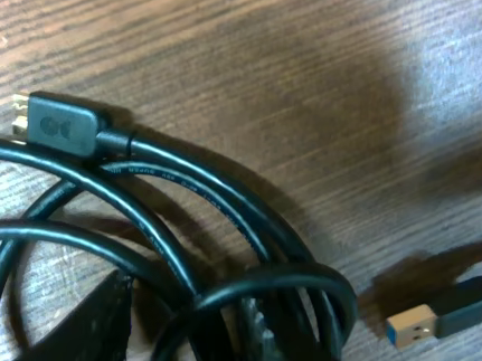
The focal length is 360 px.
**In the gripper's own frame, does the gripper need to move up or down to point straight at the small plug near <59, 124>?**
Up.

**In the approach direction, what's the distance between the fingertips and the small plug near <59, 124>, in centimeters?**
About 2.2 cm.

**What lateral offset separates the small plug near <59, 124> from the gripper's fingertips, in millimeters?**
34 mm left.

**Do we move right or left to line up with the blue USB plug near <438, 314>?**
Right.

